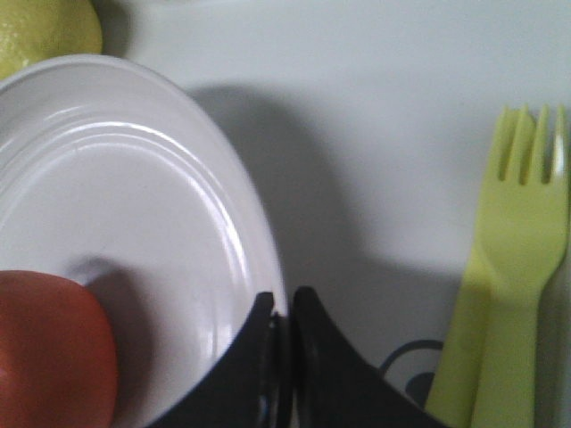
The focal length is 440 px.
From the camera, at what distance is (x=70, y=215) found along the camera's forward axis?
177mm

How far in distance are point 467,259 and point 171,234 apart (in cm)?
10.1

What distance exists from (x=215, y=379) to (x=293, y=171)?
0.120 meters

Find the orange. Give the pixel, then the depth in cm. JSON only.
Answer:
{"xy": [53, 358], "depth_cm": 13.0}

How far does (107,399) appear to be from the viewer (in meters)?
0.143

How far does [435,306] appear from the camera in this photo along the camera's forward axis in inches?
5.79

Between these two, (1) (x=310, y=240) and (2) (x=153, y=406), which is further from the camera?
(1) (x=310, y=240)

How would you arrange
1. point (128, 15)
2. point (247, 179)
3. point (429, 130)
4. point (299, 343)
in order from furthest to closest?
point (128, 15) > point (429, 130) > point (247, 179) > point (299, 343)

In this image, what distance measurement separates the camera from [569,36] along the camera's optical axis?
0.495ft

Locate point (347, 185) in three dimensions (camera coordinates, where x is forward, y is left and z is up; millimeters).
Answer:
(173, -26, 7)

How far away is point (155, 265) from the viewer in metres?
0.157

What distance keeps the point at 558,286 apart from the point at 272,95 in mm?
133

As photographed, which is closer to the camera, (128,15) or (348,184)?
(348,184)

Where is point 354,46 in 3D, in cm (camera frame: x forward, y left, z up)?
(19.0, -3.1, 6.8)

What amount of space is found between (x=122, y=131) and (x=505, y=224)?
0.137 metres

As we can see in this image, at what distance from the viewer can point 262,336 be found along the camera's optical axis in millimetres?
88

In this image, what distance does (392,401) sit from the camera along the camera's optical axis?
66mm

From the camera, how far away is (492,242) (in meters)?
0.138
